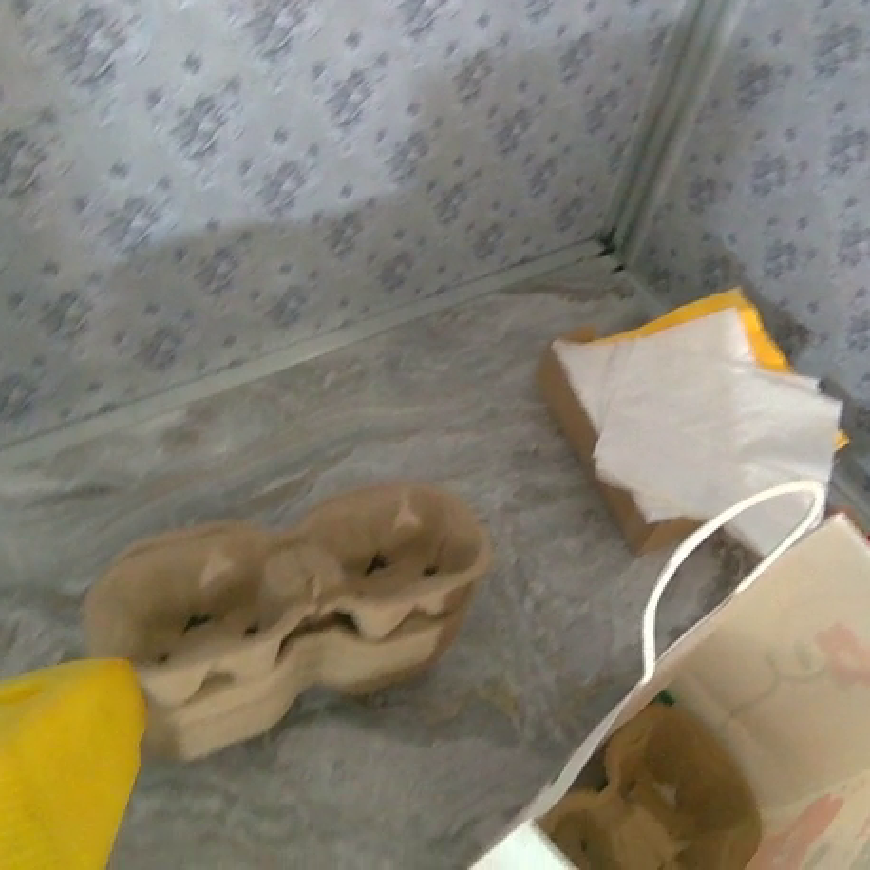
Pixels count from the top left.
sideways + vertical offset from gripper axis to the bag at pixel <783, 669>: right 161 mm and down 247 mm
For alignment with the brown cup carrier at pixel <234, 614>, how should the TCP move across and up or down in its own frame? left 155 mm and down 213 mm
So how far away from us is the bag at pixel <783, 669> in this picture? roughly 431 mm
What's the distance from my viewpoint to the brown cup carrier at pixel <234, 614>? roughly 424 mm
